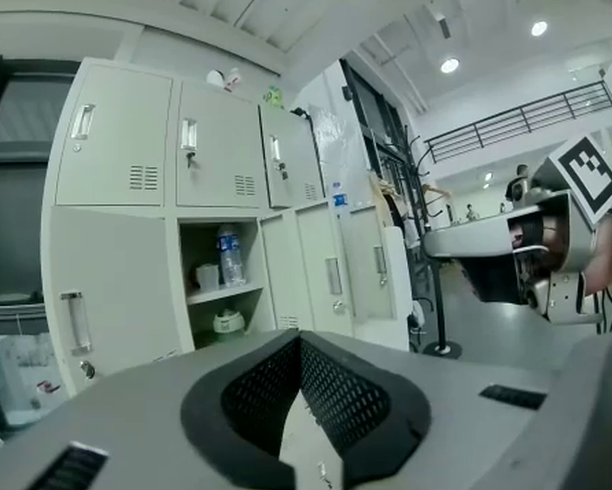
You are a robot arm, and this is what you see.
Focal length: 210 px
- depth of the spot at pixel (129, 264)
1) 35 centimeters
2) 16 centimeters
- 1
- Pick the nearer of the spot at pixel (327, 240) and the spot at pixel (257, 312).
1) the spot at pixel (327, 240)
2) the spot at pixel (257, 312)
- 1
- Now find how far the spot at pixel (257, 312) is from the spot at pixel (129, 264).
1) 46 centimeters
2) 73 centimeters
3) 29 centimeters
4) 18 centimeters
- 1
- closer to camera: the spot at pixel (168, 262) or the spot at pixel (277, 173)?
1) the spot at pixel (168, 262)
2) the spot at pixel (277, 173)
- 1
